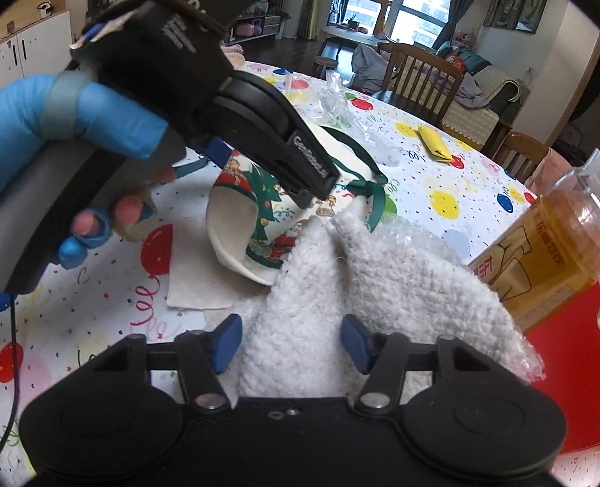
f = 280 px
Question: Pixel x=311, y=314 from pixel x=332, y=170, distance (centimetres)? Leave out the unit.
Answer: 7.7

Question: Distance of pixel x=243, y=22 from the lens (centimetres)? Leave out the unit.
Answer: 248.4

Question: Pick the farther one: pixel x=335, y=322 or pixel x=466, y=50.
Answer: pixel x=466, y=50

Question: What's the length of the vector from pixel x=243, y=22 to pixel x=248, y=84 (centimetres)? Leave out the unit.
Answer: 370.8

Question: In the actual world, pixel x=226, y=229 is how far from pixel x=335, y=322 (centimetres)? Leave out the unit.
Answer: 8.7

